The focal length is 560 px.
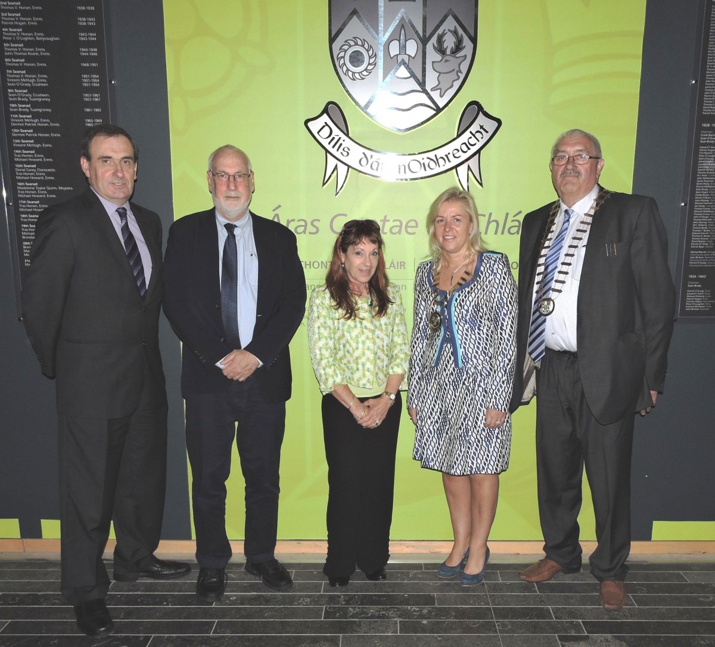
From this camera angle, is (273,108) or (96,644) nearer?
(96,644)

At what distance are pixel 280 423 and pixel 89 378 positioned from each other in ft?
2.97

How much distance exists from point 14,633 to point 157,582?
644 millimetres

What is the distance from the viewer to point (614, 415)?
256 centimetres

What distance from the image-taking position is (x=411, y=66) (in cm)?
286

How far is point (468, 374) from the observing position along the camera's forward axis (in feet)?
8.48

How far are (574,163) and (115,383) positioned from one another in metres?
2.35

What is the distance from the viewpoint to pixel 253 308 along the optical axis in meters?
2.69

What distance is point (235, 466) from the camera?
3.15 m

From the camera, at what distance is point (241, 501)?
3170mm

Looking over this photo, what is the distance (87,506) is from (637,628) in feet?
8.45

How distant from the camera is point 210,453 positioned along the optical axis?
271 cm

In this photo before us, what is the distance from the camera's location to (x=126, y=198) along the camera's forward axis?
2.61 m

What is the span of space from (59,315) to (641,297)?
8.63 feet

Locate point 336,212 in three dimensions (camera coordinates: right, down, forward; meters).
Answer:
(-0.11, -0.60, 2.98)

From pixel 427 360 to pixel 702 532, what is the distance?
1961 millimetres

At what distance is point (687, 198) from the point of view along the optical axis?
2918 millimetres

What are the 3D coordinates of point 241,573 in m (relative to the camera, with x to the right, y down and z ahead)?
(-0.62, 1.34, 2.98)

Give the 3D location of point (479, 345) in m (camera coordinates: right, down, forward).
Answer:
(0.56, 0.10, 2.57)
